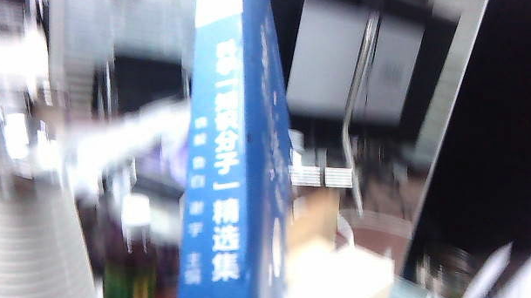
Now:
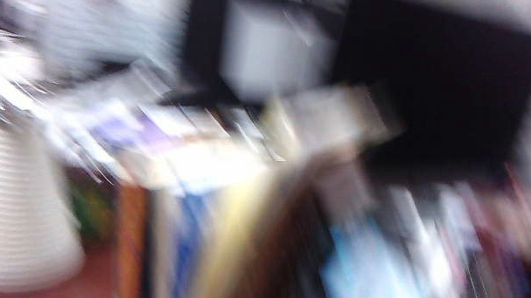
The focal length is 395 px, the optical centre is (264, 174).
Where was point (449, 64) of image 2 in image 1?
out of view
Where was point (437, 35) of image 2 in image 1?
out of view
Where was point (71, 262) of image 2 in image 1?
out of view
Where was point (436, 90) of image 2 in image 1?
out of view
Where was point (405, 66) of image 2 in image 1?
out of view
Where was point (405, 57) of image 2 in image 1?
out of view
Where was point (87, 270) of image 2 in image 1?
out of view
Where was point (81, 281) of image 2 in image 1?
out of view
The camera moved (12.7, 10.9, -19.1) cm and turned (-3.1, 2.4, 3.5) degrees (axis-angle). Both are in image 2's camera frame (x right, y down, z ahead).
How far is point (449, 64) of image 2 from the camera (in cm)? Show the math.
Same point in image 1: out of view, so can't triangulate
Depth by eye ≈ 81.3 cm
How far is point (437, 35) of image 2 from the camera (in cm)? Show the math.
Same point in image 1: out of view, so can't triangulate
Depth by eye ≈ 77.9 cm
